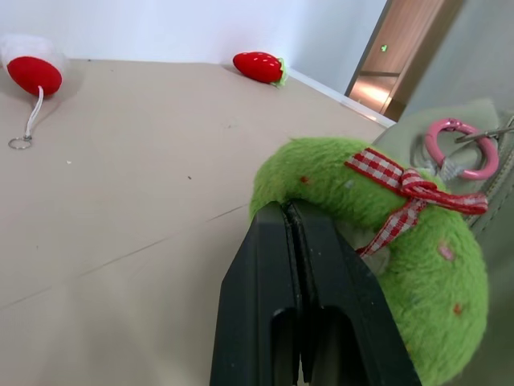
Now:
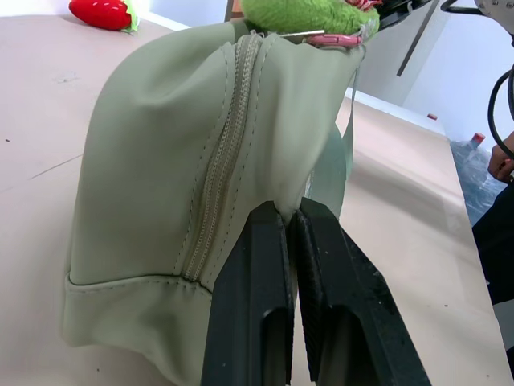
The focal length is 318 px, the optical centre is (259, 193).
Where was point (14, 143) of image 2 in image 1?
[195, 182]
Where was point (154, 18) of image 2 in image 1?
[295, 74]
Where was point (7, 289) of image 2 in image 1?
[197, 335]
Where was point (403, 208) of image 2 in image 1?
out of view
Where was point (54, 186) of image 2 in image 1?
[228, 232]
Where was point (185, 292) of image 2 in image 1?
out of view
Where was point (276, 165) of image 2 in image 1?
out of view
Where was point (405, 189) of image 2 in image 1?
out of view
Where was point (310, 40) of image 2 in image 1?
out of view
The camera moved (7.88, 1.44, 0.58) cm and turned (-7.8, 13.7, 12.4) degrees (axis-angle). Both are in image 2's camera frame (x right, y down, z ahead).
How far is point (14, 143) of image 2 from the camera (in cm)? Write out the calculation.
Same point in image 1: (195, 182)
Lens distortion: too large to triangulate
Depth by eye ~ 27.1 cm
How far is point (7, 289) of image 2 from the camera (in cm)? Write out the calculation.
Same point in image 1: (197, 335)
Lens distortion: too large to triangulate
Depth by eye ~ 17.5 cm
